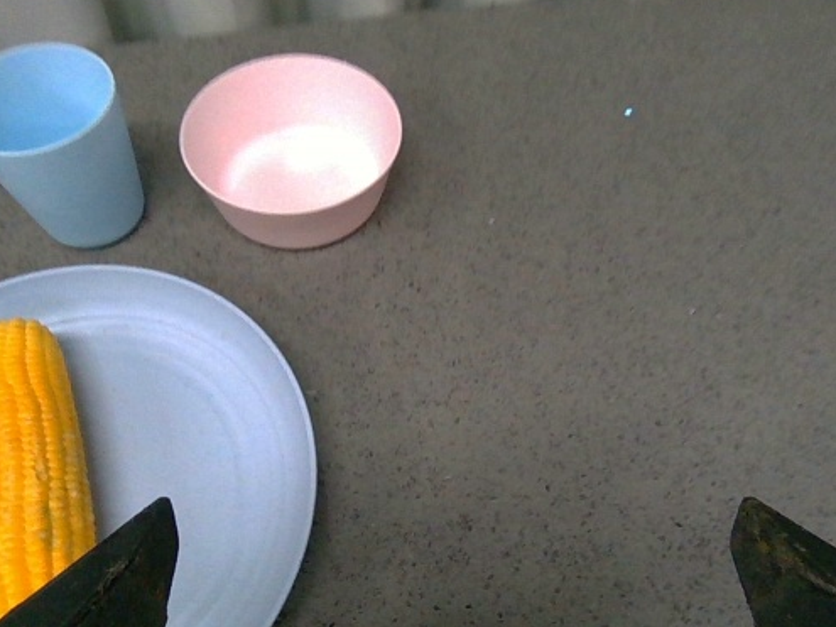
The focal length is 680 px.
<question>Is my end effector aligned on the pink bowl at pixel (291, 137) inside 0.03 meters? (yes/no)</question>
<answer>No</answer>
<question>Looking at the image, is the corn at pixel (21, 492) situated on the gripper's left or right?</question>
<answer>Left</answer>
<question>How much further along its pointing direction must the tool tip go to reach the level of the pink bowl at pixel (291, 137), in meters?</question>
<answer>0.348 meters</answer>
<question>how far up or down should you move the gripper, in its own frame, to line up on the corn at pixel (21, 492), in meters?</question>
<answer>0.101 meters down</answer>
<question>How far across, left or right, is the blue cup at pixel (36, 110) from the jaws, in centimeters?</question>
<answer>19.2 centimeters to the left</answer>
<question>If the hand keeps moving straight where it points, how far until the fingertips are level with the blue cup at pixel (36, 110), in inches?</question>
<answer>11.5 inches</answer>
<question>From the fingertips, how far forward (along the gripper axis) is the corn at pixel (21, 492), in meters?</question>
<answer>0.121 meters</answer>
